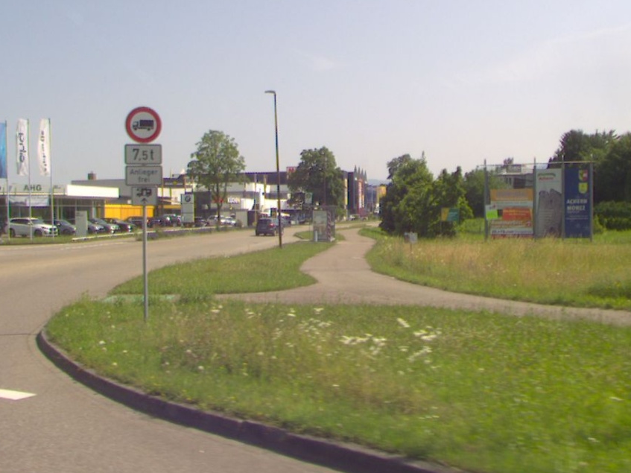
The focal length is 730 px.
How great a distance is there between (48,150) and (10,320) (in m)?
38.5

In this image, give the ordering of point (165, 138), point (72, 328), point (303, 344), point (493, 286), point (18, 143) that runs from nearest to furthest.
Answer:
point (303, 344) → point (72, 328) → point (165, 138) → point (493, 286) → point (18, 143)

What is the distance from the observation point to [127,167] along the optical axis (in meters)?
11.7

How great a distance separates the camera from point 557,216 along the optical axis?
40.0 m

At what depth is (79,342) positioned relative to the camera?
8746 mm

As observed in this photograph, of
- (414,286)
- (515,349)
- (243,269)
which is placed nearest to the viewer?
(515,349)

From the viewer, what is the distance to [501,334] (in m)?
8.98

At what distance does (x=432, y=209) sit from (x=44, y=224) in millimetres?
33035

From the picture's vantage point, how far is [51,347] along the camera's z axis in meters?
9.37

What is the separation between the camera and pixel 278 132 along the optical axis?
39.0 meters

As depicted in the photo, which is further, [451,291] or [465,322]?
[451,291]

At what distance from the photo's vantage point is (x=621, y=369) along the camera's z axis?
23.9 feet

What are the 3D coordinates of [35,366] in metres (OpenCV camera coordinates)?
(-3.29, 1.46, 8.53)

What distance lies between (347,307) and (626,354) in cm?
613

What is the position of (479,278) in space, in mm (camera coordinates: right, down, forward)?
(3869, 970, 17406)

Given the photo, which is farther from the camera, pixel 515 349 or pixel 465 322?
pixel 465 322

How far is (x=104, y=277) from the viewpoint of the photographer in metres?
23.0

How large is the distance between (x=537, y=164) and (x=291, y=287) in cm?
2549

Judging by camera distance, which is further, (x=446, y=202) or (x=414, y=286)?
(x=446, y=202)

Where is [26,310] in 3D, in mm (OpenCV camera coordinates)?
(-5730, 1419, 14403)

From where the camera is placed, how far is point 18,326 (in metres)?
12.2

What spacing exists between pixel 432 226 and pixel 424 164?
3154 cm

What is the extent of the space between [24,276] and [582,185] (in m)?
29.1
